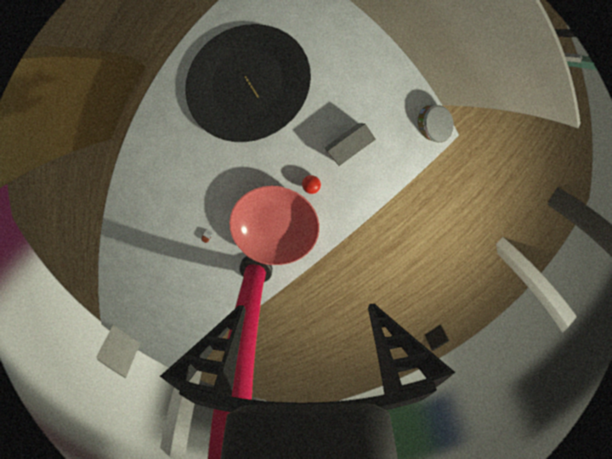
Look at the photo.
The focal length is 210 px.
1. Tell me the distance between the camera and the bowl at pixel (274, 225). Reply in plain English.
Depth: 0.477 metres.
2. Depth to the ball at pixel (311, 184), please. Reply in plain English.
Somewhere near 0.395 metres.
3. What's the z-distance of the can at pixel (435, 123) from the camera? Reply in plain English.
The can at pixel (435, 123) sits about 0.332 metres away.
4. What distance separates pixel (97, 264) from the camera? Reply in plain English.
Estimated at 1.509 metres.
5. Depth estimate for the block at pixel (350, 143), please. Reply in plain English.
Roughly 0.348 metres from the viewpoint.
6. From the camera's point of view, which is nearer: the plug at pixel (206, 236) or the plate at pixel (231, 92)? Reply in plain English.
Should be the plate.
